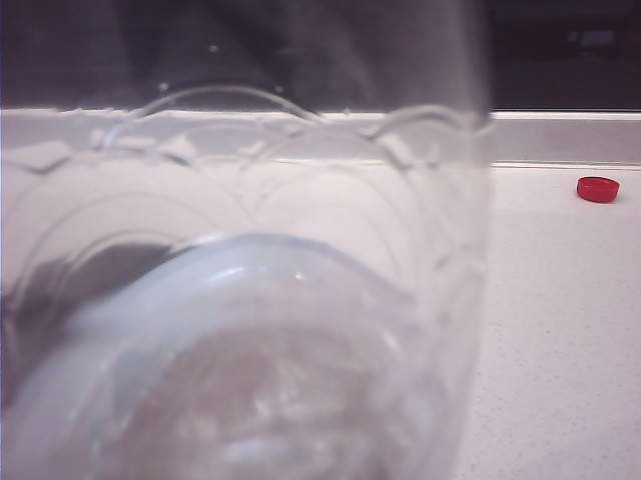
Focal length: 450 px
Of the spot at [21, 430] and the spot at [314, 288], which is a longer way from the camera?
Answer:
the spot at [314, 288]
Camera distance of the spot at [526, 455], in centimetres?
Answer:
19 cm
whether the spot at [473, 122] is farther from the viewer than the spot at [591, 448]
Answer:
yes
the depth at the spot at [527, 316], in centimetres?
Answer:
27 cm
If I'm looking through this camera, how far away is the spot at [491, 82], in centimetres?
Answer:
50 cm
